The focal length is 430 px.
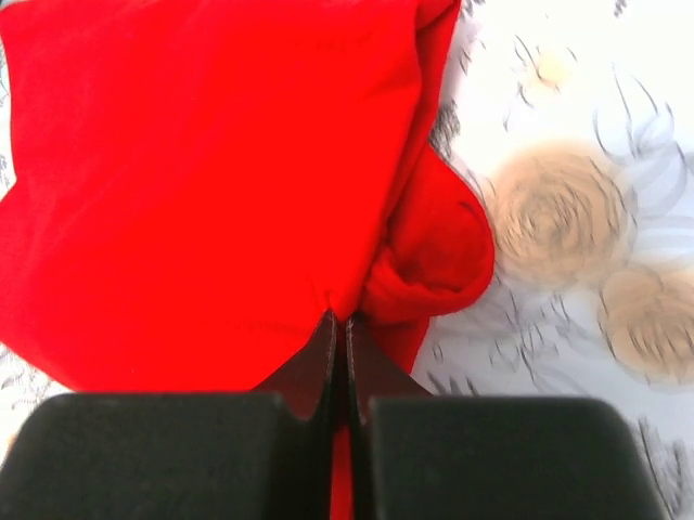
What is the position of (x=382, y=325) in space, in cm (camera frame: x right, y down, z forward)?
(1.2, 2.0, 14.1)

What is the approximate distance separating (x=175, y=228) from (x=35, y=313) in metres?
0.105

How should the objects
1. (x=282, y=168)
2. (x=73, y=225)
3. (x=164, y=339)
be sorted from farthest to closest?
1. (x=73, y=225)
2. (x=164, y=339)
3. (x=282, y=168)

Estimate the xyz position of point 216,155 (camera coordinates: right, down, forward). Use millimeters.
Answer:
(-54, -45, 175)

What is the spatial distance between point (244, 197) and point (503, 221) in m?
0.100

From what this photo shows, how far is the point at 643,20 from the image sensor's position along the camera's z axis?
108mm

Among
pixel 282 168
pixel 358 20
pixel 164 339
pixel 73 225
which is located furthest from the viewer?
pixel 73 225

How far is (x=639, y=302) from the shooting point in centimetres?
11.2

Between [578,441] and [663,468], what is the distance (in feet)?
0.367

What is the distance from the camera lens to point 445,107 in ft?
0.449

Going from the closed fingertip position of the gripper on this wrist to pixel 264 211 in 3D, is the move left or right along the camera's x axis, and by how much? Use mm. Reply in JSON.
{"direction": "left", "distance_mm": 31}

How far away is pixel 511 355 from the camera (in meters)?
0.130

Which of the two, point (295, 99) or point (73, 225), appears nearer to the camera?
point (295, 99)

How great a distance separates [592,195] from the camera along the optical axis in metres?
0.116

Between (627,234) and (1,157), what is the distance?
16.07 inches

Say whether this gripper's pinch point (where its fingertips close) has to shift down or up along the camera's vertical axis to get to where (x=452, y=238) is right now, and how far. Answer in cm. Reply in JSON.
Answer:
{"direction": "up", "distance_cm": 2.7}

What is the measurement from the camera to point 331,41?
14.7cm

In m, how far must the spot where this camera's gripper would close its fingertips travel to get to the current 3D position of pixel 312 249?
0.028

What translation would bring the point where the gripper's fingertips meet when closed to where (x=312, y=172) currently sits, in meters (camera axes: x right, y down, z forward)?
(-0.011, -0.053, 0.007)

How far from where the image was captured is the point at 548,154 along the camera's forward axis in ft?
0.399

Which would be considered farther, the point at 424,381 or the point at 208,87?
the point at 208,87

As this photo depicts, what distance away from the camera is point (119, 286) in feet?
0.667

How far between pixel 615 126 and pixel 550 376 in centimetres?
7.2

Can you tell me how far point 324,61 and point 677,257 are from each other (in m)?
0.123

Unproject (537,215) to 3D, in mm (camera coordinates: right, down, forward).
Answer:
(56, -15, 124)

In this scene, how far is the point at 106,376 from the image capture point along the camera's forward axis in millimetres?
206

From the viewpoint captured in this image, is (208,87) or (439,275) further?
(208,87)
